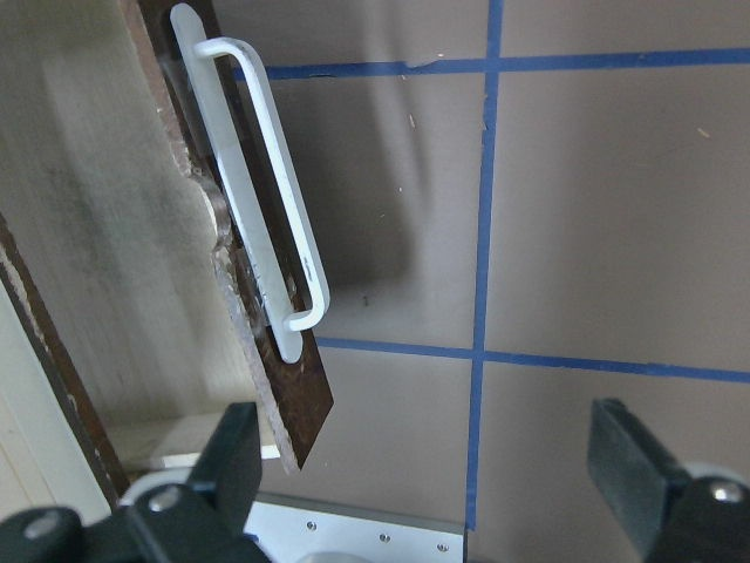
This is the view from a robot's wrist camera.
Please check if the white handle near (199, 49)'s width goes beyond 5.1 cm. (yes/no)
no
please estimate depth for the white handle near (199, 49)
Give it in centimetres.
27.0 cm
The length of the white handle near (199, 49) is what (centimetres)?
15.8 cm
